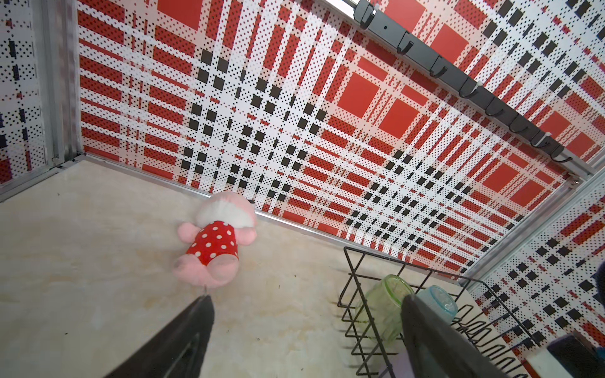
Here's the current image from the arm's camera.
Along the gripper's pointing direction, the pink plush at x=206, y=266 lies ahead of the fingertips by 17.3 cm.
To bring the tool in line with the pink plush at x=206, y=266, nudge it left.
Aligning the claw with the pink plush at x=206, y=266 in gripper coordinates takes 14.6 cm to the left and 15.3 cm down.
